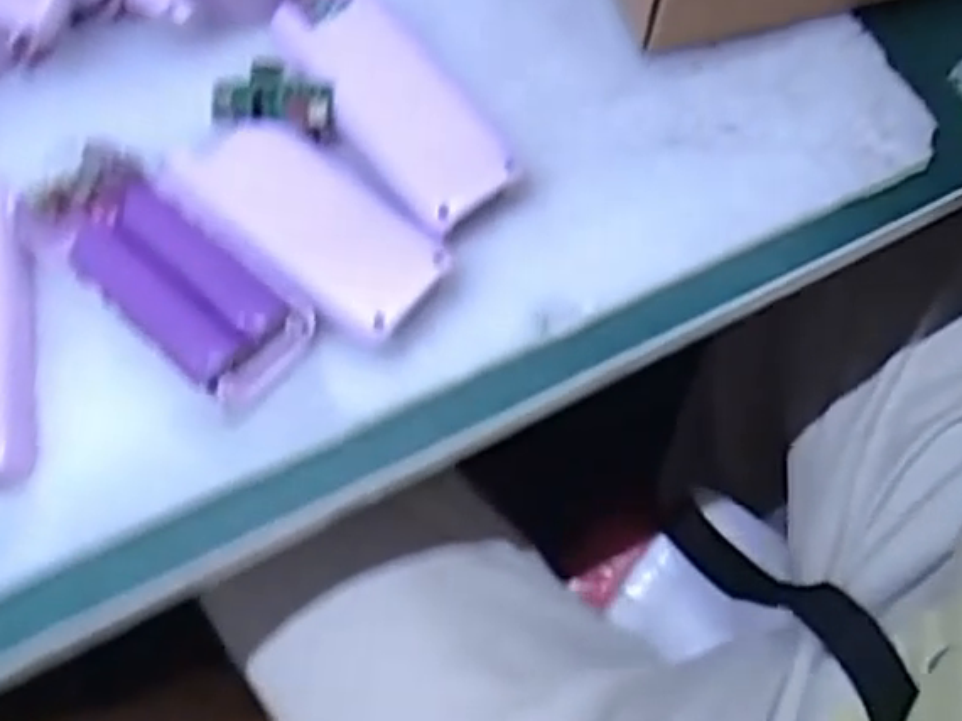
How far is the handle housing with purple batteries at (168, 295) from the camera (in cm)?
35.1
